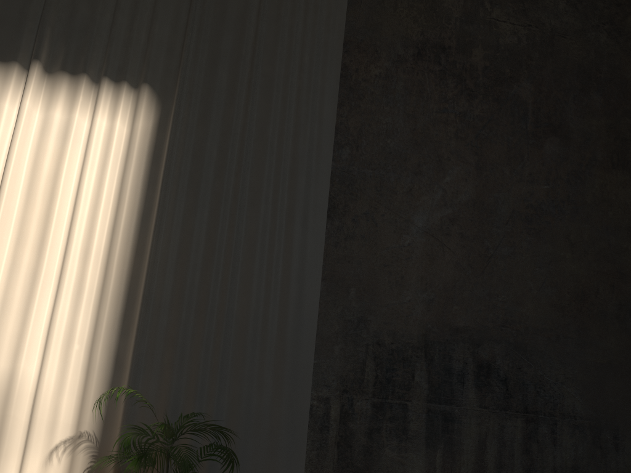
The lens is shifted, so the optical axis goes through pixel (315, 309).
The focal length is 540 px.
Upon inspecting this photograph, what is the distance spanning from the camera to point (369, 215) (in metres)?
5.61

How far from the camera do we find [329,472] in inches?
197

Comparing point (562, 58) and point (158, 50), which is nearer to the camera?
point (158, 50)

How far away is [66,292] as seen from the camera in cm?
482

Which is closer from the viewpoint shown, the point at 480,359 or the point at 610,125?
the point at 480,359

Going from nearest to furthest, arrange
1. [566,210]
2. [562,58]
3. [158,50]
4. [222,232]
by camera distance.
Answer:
[222,232]
[158,50]
[566,210]
[562,58]

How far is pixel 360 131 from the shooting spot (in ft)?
19.0

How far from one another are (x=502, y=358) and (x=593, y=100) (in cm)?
337

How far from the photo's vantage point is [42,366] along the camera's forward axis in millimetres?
4630

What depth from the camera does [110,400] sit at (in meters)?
4.72

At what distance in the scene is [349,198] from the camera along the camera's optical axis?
562 centimetres

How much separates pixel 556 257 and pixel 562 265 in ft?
0.34

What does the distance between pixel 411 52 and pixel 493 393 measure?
12.7 ft

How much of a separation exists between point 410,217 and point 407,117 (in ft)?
3.85

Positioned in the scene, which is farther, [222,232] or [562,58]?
[562,58]

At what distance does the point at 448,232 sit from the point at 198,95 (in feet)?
9.60

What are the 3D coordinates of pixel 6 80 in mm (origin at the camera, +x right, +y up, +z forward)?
(-2940, 2183, 5151)

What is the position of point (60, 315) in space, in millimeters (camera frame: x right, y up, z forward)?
(-2237, -47, 4754)

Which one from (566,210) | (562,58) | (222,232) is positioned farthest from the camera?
(562,58)

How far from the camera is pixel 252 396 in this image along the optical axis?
4.89 meters

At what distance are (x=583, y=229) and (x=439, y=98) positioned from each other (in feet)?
7.07

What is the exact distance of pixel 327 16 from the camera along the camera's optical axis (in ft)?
19.3

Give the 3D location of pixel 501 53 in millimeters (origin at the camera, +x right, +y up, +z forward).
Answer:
(2171, 2988, 6307)
